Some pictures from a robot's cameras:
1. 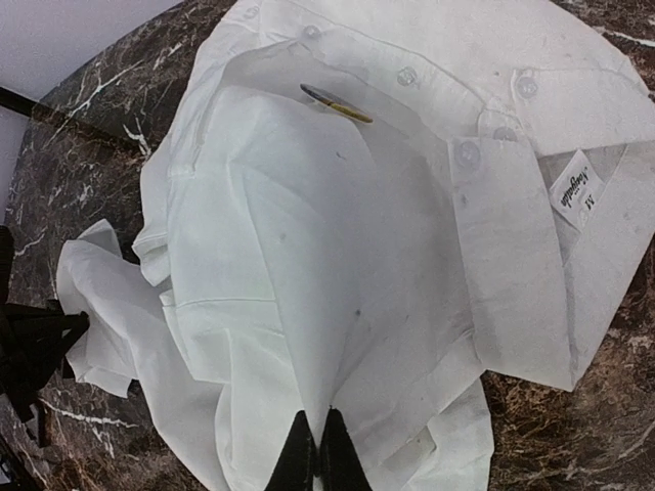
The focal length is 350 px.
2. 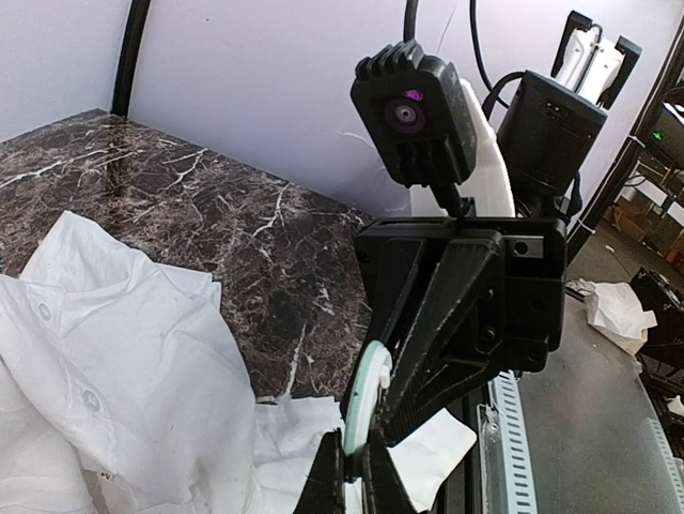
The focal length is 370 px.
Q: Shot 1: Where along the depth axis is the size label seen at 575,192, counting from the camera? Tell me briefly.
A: 14.1 cm, roughly.
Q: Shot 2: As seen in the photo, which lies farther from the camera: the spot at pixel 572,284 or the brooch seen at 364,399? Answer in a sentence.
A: The farther one is the spot at pixel 572,284.
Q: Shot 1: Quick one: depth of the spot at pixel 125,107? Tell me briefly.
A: About 33.1 cm from the camera.
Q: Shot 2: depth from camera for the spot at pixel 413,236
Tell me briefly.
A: About 15.7 cm.
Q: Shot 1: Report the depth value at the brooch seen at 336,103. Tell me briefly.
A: Looks like 18.9 cm.
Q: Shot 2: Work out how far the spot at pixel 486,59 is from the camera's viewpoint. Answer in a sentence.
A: I'd estimate 50.6 cm.
